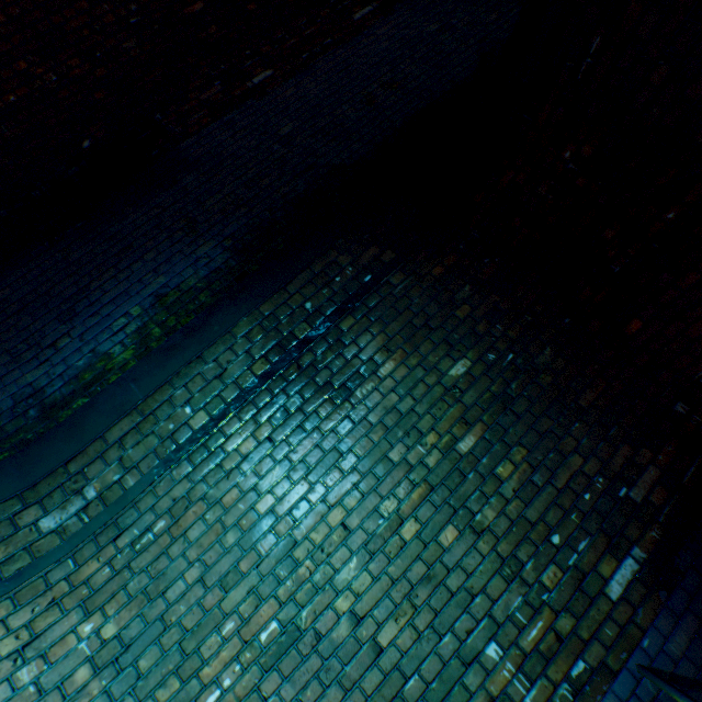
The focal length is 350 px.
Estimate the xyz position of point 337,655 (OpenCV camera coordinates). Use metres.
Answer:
(-0.08, 1.73, 2.00)

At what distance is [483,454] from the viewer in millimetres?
2336

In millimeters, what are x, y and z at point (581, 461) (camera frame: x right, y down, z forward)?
(1510, 721, 2295)

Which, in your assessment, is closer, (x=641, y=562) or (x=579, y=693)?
(x=579, y=693)

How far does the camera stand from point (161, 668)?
198 centimetres

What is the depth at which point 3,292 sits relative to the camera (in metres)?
2.92

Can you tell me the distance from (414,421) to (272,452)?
3.26ft

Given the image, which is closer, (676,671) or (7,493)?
(676,671)

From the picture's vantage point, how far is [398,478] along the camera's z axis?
2.31m

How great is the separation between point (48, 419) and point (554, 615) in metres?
3.55

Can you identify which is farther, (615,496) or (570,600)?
(615,496)

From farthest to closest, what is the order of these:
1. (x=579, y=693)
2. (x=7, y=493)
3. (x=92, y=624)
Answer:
(x=7, y=493)
(x=92, y=624)
(x=579, y=693)

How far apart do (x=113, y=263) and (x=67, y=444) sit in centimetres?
150

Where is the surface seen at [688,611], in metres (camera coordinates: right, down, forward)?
(1.92, 1.48, 2.00)

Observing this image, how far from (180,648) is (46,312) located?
2.65m

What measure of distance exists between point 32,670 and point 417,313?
3.06m

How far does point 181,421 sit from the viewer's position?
2.50 meters

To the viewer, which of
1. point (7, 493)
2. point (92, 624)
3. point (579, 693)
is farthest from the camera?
point (7, 493)

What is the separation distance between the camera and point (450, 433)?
2391 mm

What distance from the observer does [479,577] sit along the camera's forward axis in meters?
2.10

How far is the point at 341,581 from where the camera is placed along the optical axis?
2.12m

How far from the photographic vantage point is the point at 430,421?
2424 mm

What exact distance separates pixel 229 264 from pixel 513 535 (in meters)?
2.86
